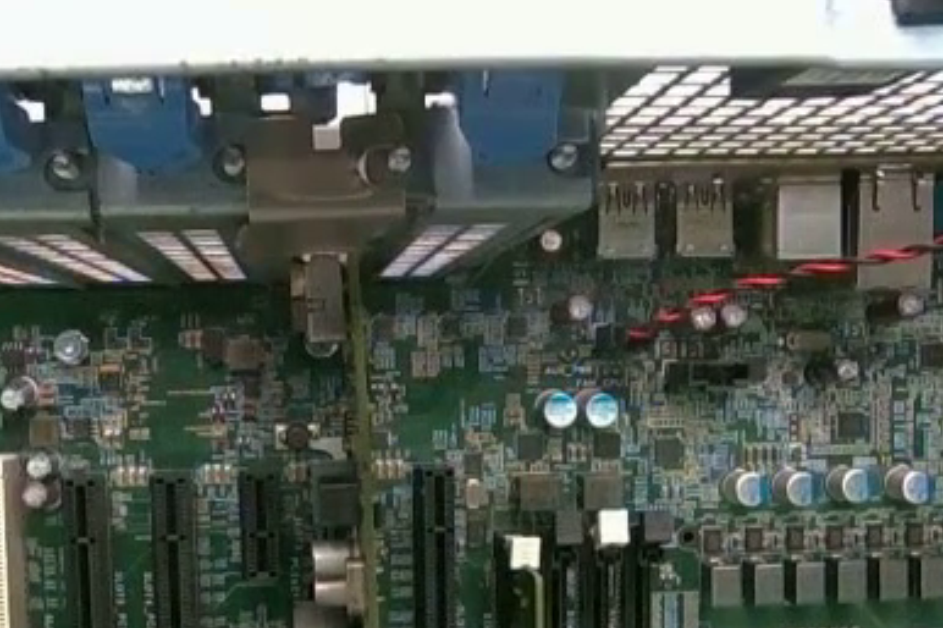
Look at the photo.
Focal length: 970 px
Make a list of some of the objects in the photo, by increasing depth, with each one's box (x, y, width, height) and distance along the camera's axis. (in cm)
- blue plastic clip: [83, 78, 120, 95]; 10.6 cm
- blue plastic clip: [454, 71, 110, 95]; 10.9 cm
- silver capacitor: [772, 467, 46, 41]; 22.5 cm
- silver capacitor: [721, 469, 44, 39]; 22.6 cm
- silver capacitor: [826, 464, 46, 42]; 22.6 cm
- silver capacitor: [884, 464, 49, 42]; 22.7 cm

